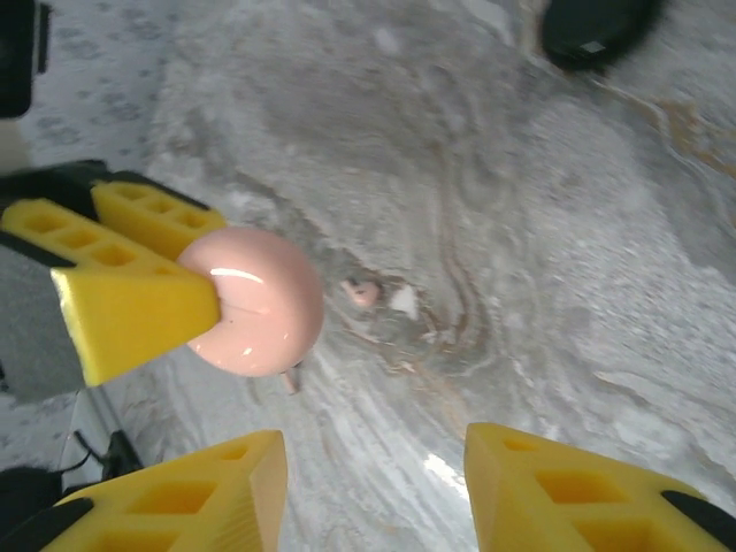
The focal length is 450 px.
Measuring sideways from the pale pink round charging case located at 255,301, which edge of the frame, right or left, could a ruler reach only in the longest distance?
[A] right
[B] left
[A]

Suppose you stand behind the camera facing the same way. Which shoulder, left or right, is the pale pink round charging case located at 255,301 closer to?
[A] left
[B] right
[A]

